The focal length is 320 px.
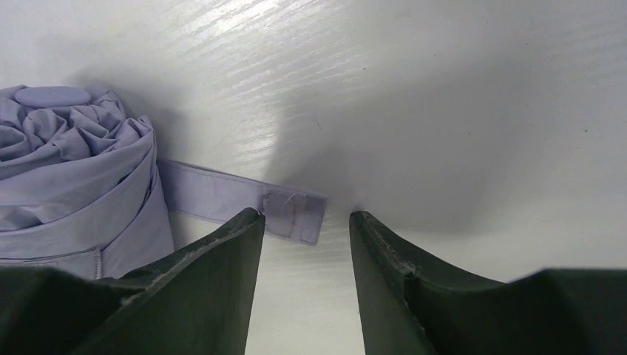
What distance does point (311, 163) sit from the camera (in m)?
0.141

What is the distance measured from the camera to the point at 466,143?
0.125 metres

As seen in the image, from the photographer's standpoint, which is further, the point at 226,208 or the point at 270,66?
the point at 226,208

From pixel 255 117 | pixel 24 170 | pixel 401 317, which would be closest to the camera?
pixel 401 317

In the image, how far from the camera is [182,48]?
12.6cm

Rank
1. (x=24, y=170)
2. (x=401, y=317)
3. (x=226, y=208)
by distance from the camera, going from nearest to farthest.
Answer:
1. (x=401, y=317)
2. (x=24, y=170)
3. (x=226, y=208)

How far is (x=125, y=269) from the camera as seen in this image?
135 millimetres

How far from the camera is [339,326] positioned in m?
0.194

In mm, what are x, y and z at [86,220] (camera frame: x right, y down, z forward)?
(-80, 16, 112)

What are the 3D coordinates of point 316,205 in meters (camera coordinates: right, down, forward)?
(0.003, 0.014, 0.152)

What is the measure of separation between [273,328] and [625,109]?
0.205 meters

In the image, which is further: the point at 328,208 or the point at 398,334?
the point at 328,208

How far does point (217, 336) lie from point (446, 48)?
0.378ft

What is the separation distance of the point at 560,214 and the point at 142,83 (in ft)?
0.609

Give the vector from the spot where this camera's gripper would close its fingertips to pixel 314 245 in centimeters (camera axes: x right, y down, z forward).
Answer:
(0.4, 1.7, 1.5)

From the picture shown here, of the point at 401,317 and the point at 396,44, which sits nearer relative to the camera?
the point at 401,317

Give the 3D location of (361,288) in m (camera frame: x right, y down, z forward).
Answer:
(0.021, 0.045, 0.129)

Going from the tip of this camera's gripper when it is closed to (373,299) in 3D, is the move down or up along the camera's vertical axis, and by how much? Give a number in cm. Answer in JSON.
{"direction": "down", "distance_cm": 2.2}

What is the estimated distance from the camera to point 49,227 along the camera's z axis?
10.6 centimetres

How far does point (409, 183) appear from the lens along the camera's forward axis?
0.138 meters

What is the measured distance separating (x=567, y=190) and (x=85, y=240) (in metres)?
0.187

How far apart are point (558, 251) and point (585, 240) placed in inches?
0.44

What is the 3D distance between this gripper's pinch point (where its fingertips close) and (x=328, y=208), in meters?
0.011

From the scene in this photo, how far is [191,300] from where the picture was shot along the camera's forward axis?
6.5 cm

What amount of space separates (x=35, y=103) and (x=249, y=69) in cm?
7.3

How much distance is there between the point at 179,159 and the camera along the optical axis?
15.2cm

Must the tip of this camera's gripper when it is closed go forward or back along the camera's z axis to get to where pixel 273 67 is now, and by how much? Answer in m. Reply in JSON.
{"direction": "back", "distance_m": 0.026}
